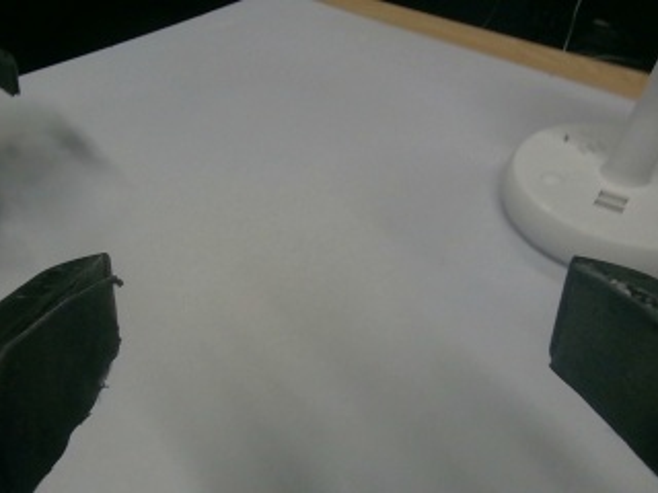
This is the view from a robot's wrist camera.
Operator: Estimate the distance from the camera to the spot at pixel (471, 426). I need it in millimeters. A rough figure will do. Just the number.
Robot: 196
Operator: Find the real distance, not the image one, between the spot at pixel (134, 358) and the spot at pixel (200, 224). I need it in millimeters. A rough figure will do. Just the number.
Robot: 100
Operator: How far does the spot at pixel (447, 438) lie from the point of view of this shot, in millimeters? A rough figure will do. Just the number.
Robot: 193
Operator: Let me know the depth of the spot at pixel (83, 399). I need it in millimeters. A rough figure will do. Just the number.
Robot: 71
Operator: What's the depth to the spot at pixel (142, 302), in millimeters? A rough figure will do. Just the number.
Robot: 243
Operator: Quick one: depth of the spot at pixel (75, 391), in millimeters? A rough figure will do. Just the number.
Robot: 68
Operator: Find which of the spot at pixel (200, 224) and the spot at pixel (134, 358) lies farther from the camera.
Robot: spot at pixel (200, 224)
